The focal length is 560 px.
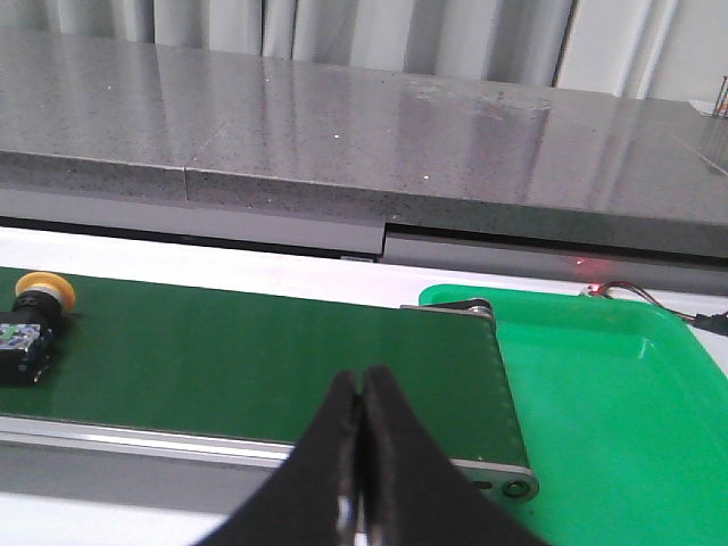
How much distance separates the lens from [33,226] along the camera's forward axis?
2.140 feet

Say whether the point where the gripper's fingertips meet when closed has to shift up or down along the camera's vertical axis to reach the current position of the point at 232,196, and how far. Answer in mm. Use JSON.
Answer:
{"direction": "up", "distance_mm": 101}

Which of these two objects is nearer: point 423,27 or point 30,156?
point 30,156

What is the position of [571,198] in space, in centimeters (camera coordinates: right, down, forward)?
(23.7, -6.9, 63.1)

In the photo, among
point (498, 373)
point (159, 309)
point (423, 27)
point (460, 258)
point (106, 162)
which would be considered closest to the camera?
point (498, 373)

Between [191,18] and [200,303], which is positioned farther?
[191,18]

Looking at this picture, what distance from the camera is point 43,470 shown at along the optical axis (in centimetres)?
35.0

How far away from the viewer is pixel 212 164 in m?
0.618

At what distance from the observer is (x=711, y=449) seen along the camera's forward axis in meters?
0.445

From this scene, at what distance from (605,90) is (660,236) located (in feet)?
2.125

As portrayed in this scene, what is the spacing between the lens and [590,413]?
1.542 feet

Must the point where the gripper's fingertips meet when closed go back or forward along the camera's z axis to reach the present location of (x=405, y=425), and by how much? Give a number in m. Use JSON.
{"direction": "back", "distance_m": 0.030}

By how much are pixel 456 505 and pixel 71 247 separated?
648 mm

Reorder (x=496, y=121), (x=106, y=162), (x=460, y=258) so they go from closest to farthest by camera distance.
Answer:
(x=106, y=162), (x=460, y=258), (x=496, y=121)

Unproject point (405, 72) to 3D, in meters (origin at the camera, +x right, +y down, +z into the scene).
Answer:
(0.091, -0.377, 1.128)

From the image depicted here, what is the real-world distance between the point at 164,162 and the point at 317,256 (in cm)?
19.8

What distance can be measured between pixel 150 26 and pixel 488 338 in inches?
39.86

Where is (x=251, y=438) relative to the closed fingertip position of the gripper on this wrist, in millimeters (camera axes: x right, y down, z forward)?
(-67, 74, 216)

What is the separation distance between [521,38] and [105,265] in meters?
0.917

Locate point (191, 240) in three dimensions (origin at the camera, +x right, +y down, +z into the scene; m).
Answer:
(-0.197, -0.023, 0.656)

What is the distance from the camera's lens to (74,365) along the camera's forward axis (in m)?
0.369

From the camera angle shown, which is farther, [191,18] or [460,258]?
[191,18]

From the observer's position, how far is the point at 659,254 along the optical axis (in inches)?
25.51

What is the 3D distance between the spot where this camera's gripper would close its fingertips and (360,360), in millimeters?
287

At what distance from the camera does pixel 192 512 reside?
14.14 inches

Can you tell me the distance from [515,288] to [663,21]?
76.8 cm

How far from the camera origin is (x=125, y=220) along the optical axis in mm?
641
